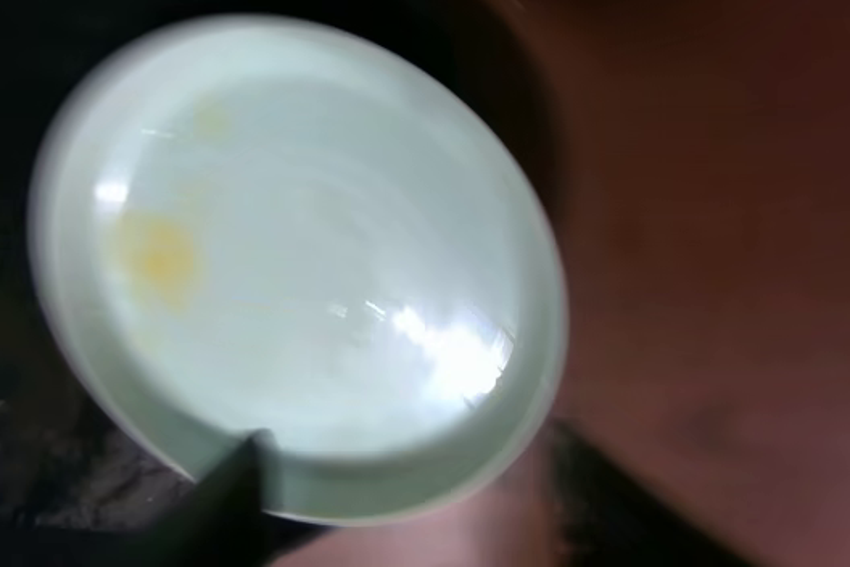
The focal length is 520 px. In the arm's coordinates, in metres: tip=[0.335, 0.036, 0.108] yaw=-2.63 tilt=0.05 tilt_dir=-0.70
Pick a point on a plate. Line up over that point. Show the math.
Plate: at (300, 279)
Where the gripper would land: (401, 249)
Offset right in the image ≈ -0.038 m
Offset up in the image ≈ -0.008 m
Image right, in the arm's axes = (cos(yaw), sin(yaw)) = (cos(-2.63), sin(-2.63)) = (-0.872, -0.490)
Image up, in the arm's axes = (-sin(yaw), cos(yaw)) = (0.490, -0.872)
Move = offset right * image right + offset up * image up = -0.038 * (-0.872, -0.490) + (-0.008) * (0.490, -0.872) = (0.029, 0.026) m
Goal = tip + move = (0.335, 0.036) + (0.029, 0.026) = (0.364, 0.062) m
Length of the move = sqrt(0.029^2 + 0.026^2) = 0.039 m
Lined up to begin with (within 0.02 m)? 0.039 >= 0.02, so no
